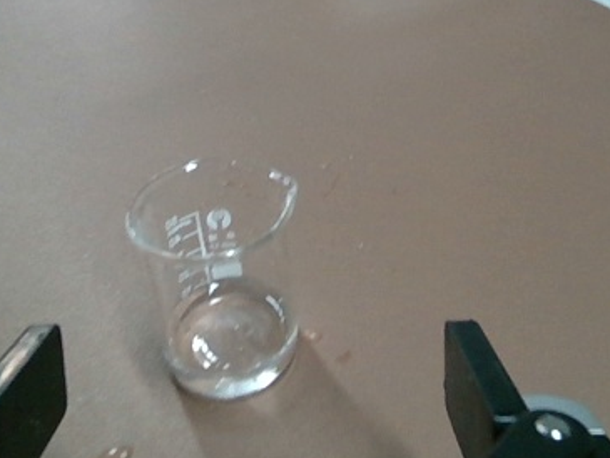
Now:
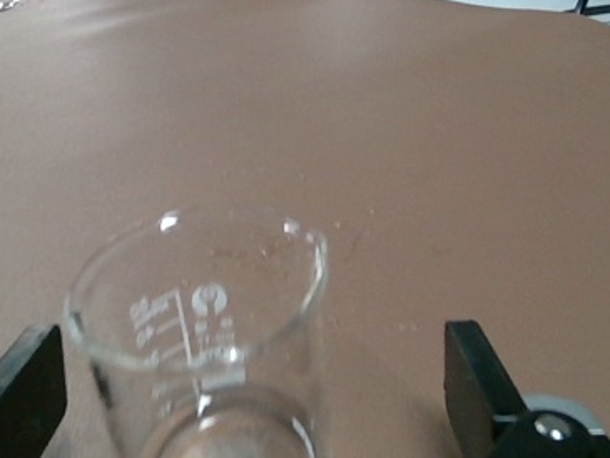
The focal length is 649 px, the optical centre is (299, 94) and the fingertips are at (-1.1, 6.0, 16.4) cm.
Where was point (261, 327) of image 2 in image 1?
[252, 238]
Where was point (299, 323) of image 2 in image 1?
[274, 236]
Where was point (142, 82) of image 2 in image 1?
[172, 33]
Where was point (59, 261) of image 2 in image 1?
[110, 187]
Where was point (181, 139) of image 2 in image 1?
[204, 90]
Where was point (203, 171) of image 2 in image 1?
[221, 119]
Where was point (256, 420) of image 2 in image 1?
[248, 301]
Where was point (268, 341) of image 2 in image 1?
[252, 245]
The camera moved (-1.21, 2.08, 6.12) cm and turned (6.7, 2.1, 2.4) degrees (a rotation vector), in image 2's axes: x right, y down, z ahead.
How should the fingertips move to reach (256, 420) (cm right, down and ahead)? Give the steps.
In image 1: (248, 301)
Lens distortion: small, but there's too little parallax to triangulate reliably
Depth: about 16.0 cm
Right of the camera = (x - centre x) * depth / focal length = (256 - 299) * 16.0 / 649 = -1.1 cm
Down from the camera = (y - centre y) * depth / focal length = (420 - 94) * 16.0 / 649 = 8.0 cm
From the fingertips = (right, down, depth) - fingertips = (-1.1, 8.0, 16.0) - (-1.1, 6.0, 16.4) = (0.0, 2.0, -0.4) cm
If I closed now, would that point be between the fingertips? no
